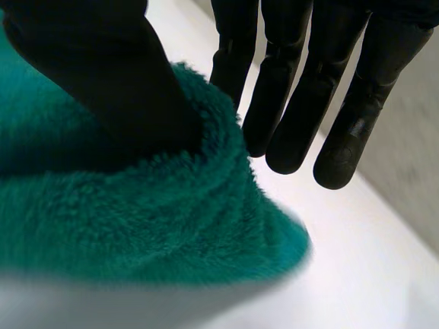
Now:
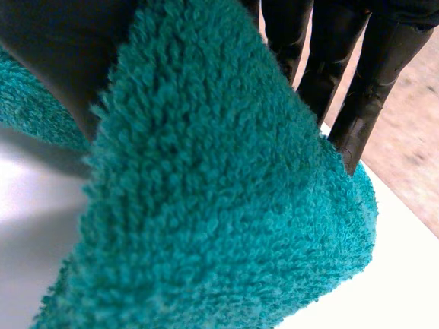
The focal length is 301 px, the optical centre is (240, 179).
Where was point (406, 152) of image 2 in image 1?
[401, 167]
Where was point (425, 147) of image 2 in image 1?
[418, 164]
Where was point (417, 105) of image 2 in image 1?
[411, 125]
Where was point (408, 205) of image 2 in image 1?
[402, 217]
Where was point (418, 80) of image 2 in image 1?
[412, 102]
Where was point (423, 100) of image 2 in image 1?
[417, 121]
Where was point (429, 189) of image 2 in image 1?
[421, 203]
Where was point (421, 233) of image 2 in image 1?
[410, 244]
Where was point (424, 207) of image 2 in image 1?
[417, 220]
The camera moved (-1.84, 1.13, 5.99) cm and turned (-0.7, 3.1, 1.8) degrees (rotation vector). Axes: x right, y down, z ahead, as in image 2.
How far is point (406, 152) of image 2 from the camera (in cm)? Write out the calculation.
Match in image 1: (401, 167)
Lens distortion: small
With the camera's turn undone = (401, 167) rotated by (0.7, -3.1, -1.8) degrees = (380, 159)
Shift in x = 380 - 406 = -26 px
Pixels from centre = 380 - 240 = 140 px
Depth = (focal length × move right - pixels from centre × move ahead) / shift = (301 × (-1.84) - 140 × 5.99) / (-26) = (-553.84 - 838.6) / (-26) = -1392.44 / (-26) = 53.6 cm
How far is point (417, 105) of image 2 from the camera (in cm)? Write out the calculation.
Match in image 1: (411, 125)
Lens distortion: small
With the camera's turn undone = (411, 125) rotated by (0.7, -3.1, -1.8) degrees = (389, 118)
Shift in x = 389 - 417 = -28 px
Pixels from centre = 389 - 240 = 149 px
Depth = (focal length × move right - pixels from centre × move ahead) / shift = (301 × (-1.84) - 149 × 5.99) / (-28) = (-553.84 - 892.51) / (-28) = -1446.35 / (-28) = 51.7 cm
